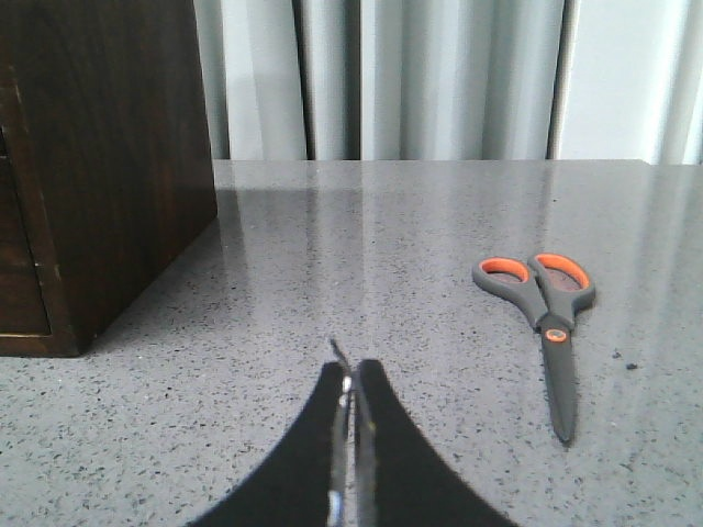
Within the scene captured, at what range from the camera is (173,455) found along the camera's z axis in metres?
0.231

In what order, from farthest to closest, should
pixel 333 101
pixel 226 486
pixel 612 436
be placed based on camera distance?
pixel 333 101, pixel 612 436, pixel 226 486

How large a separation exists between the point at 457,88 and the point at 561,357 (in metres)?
0.489

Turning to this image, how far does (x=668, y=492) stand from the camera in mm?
208

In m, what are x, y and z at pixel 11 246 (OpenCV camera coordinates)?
(-0.173, -0.003, 0.273)

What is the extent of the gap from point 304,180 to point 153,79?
0.920 feet

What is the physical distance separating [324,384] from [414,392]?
175mm

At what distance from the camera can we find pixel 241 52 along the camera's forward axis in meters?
0.688

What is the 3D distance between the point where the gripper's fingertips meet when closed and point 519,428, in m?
0.152

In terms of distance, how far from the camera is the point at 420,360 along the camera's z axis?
0.957ft

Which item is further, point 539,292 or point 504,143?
point 504,143

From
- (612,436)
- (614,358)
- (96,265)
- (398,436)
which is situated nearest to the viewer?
(398,436)

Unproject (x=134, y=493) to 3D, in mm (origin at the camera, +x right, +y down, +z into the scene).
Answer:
(-86, 94, 212)

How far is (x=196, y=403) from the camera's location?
262mm

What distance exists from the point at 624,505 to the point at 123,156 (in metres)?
0.319

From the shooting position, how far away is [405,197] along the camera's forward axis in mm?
577

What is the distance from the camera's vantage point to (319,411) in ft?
0.297

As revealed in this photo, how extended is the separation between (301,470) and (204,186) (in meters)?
0.440

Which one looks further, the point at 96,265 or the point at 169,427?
the point at 96,265

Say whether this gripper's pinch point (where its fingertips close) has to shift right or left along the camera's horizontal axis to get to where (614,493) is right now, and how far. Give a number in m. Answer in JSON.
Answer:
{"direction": "right", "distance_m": 0.099}

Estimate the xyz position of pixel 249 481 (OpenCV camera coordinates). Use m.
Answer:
(-0.014, 0.030, 0.071)

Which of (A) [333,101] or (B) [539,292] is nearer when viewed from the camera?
(B) [539,292]

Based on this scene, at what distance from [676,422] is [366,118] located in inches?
21.64

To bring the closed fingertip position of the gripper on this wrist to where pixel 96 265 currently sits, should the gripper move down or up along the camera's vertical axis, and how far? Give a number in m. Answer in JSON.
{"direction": "up", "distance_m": 0.024}

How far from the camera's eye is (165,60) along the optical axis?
1.286ft

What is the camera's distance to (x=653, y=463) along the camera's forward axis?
0.221 metres

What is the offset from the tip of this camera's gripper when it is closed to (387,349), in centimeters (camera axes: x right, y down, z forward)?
(1.7, 2.3, 18.6)
